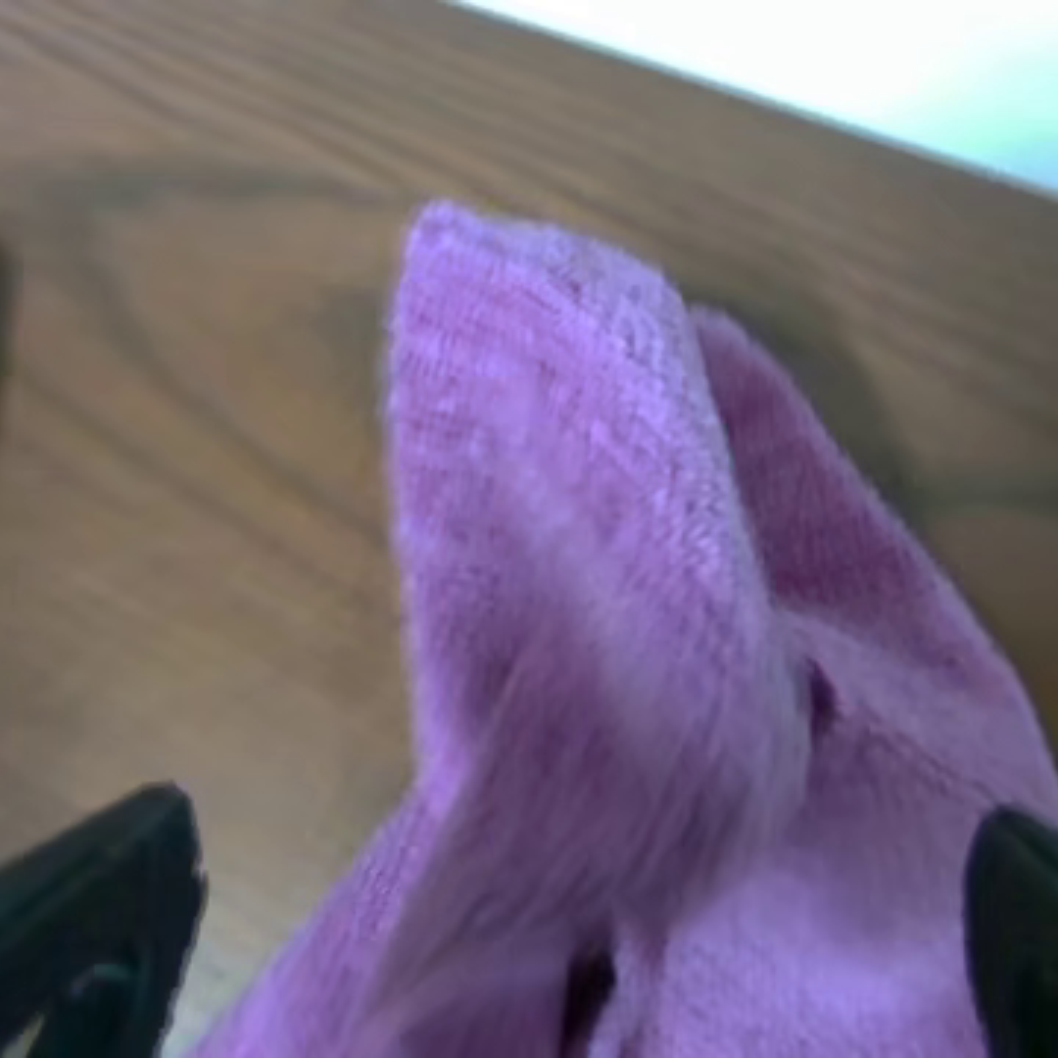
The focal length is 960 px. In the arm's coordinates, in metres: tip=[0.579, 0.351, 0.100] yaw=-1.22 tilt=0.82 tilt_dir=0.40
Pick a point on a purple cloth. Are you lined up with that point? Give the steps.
Purple cloth: at (727, 730)
Where the gripper would land if lowered vertically: (598, 887)
Error right in the image ≈ 0.019 m
Error up in the image ≈ 0.021 m
Image right, in the arm's axes = (cos(yaw), sin(yaw)) = (cos(-1.22), sin(-1.22)) = (0.344, -0.939)
Image up, in the arm's axes = (-sin(yaw), cos(yaw)) = (0.939, 0.344)
Move = error right × image right + error up × image up = 0.019 × (0.344, -0.939) + 0.021 × (0.939, 0.344) = (0.026, -0.011) m
Goal = tip + move = (0.579, 0.351) + (0.026, -0.011) = (0.605, 0.340) m
Length of the move = √(0.026² + (-0.011)²) = 0.028 m
Lined up (within 0.02 m)? 0.028 ≥ 0.02, so no
